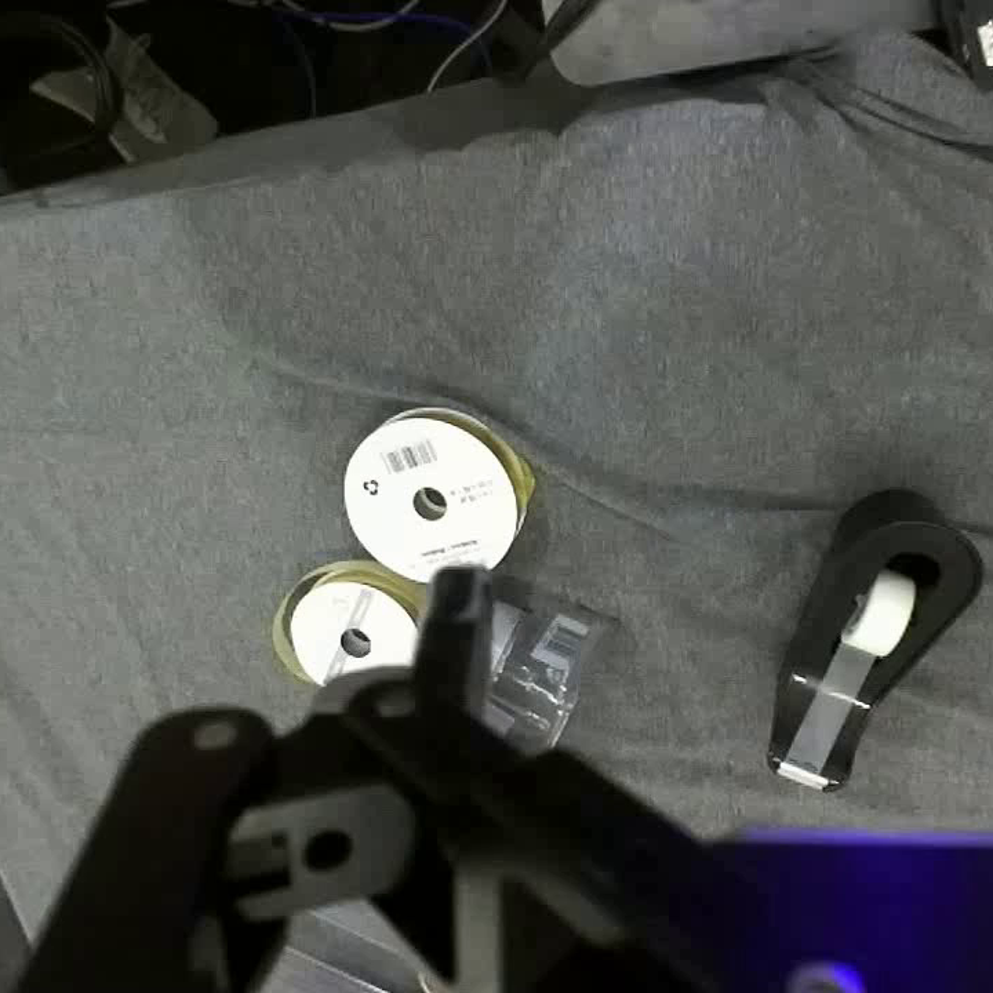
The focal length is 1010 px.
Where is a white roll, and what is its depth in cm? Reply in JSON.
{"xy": [872, 636], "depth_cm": 50.9}
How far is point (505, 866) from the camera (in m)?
0.090
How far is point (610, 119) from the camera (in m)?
0.492
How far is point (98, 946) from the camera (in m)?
0.080
